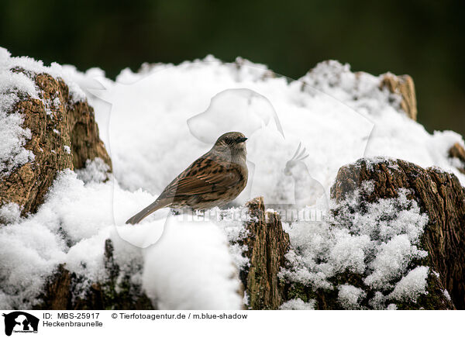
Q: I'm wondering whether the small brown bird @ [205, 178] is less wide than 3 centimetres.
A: No.
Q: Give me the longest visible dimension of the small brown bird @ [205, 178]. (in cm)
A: Around 12.8 centimetres.
